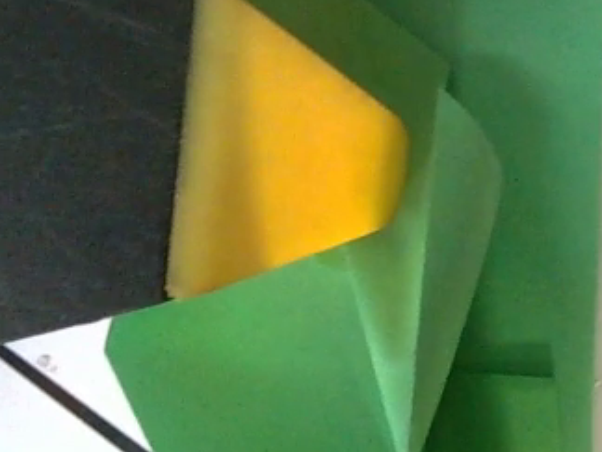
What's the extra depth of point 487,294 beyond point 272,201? 1.1 in
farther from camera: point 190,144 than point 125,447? no
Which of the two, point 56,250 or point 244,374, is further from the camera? point 244,374
